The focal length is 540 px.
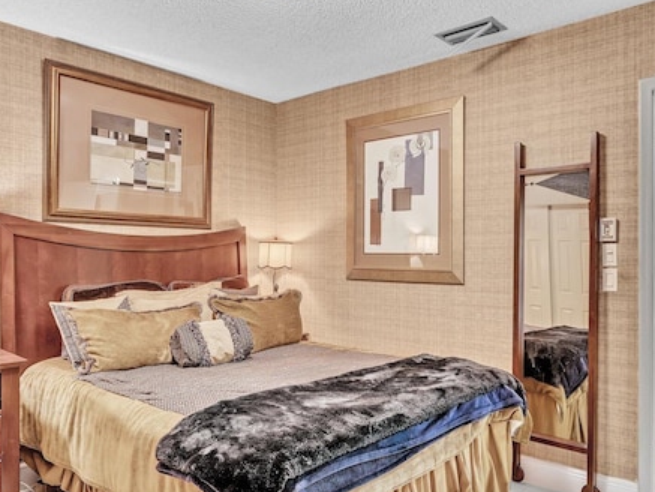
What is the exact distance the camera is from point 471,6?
2713mm

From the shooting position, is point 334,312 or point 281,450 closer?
point 281,450

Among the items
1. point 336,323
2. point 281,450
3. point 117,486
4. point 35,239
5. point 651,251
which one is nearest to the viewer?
point 281,450

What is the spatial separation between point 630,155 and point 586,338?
96 centimetres

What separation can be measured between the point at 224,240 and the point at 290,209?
0.64 m

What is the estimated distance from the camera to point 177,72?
12.4ft

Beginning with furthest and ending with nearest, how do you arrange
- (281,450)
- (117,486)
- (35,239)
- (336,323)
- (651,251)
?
(336,323) → (35,239) → (651,251) → (117,486) → (281,450)

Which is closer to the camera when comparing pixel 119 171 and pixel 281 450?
pixel 281 450

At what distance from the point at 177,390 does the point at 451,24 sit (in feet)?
7.53

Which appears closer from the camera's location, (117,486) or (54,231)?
(117,486)

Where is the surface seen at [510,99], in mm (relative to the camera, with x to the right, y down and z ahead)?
(1068, -849, 3150)

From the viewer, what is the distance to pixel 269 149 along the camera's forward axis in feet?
14.5

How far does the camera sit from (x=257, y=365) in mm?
2841

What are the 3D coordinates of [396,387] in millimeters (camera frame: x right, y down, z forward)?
(278, 569, 2145)

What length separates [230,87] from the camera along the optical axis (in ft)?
13.4

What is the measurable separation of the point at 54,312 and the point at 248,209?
1.73 m

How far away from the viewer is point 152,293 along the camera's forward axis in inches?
128

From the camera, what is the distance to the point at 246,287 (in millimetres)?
4022

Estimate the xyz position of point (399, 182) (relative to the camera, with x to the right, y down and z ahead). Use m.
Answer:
(0.49, -0.43, 3.68)

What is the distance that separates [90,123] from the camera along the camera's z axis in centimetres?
338

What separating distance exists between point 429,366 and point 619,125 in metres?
1.58

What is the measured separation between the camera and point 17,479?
2523mm

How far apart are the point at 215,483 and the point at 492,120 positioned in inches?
101
